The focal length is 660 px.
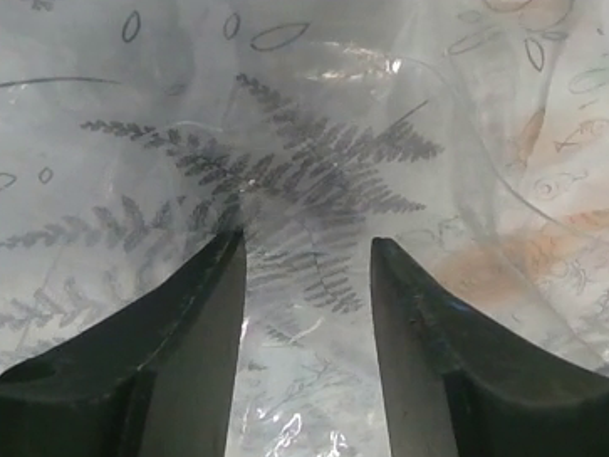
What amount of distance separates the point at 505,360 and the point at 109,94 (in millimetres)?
74

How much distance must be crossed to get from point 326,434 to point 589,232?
13.6 cm

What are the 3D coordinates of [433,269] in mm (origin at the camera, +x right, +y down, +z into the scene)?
(35, 11, 178)

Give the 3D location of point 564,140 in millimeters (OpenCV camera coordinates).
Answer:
(57, -19, 143)

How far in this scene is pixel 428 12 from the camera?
0.11 metres

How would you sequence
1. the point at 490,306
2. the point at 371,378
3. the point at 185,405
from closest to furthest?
1. the point at 185,405
2. the point at 490,306
3. the point at 371,378

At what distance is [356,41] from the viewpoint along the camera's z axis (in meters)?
0.11

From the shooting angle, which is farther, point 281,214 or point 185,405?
point 281,214

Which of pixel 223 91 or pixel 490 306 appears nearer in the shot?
pixel 223 91

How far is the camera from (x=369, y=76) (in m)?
0.12

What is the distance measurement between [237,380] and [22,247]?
0.09 metres

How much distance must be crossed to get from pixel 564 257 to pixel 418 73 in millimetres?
94

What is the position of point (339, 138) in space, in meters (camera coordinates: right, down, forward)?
(0.007, -0.018, 0.129)

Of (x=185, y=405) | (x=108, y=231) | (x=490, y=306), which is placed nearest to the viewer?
(x=185, y=405)

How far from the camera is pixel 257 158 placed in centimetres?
12.9

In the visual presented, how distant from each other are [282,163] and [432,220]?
0.149 feet

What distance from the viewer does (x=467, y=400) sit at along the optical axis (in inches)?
2.55

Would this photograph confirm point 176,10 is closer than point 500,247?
Yes

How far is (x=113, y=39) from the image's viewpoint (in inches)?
3.96

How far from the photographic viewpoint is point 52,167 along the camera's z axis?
0.12m

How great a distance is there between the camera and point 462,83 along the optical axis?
4.83 inches

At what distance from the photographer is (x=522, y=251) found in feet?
0.59
